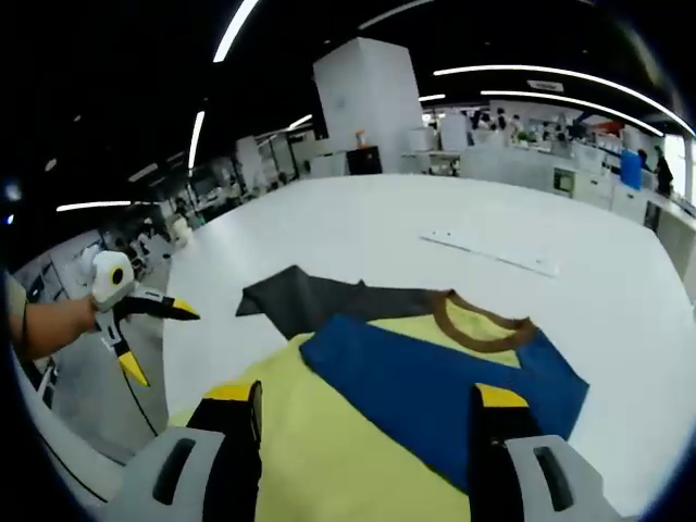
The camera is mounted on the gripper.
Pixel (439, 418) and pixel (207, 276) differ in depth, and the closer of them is pixel (439, 418).
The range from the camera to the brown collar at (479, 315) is 0.26m.
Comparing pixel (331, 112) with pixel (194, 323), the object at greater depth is pixel (331, 112).
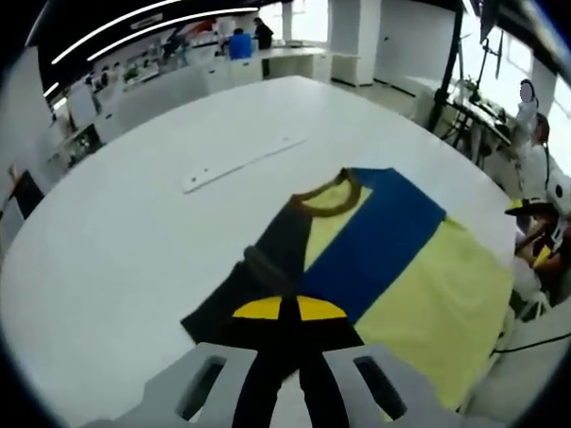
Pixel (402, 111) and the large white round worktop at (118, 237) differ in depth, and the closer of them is the large white round worktop at (118, 237).
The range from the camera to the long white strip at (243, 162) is 0.41m.
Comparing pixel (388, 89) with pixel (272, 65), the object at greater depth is pixel (388, 89).
